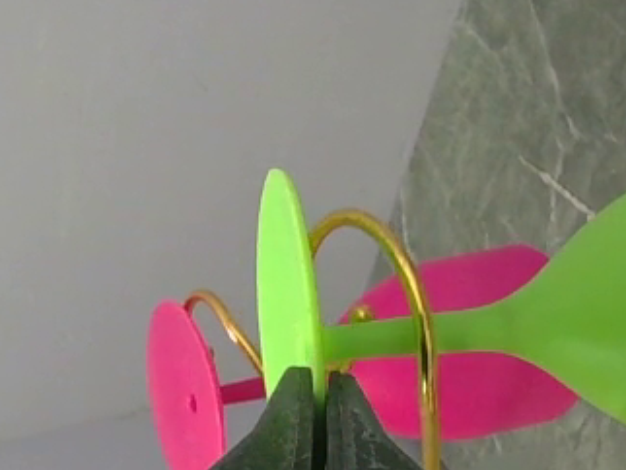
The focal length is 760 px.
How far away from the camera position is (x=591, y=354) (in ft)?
0.533

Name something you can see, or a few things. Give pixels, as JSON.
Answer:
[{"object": "rack", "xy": [401, 274]}, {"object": "pink glass", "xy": [459, 381]}]

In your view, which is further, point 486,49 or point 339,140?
point 339,140

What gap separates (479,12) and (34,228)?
1.243 feet

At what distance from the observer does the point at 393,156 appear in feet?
2.267

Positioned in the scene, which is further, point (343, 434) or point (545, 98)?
point (545, 98)

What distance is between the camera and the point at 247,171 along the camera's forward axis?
0.625 meters

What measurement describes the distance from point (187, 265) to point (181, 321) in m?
0.391

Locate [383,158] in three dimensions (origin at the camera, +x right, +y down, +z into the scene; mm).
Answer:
(64, -68, 688)

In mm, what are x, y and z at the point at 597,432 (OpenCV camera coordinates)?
(205, 142, 533)

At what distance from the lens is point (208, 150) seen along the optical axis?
59.6 centimetres

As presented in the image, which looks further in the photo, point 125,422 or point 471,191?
point 125,422

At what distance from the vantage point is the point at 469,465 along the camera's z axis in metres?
0.654

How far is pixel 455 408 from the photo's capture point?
0.965ft

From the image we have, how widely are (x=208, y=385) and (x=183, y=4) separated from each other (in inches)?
13.49

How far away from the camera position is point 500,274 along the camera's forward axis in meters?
0.312

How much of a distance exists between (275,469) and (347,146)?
57.9cm

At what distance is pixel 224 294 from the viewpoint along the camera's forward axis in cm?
68.7
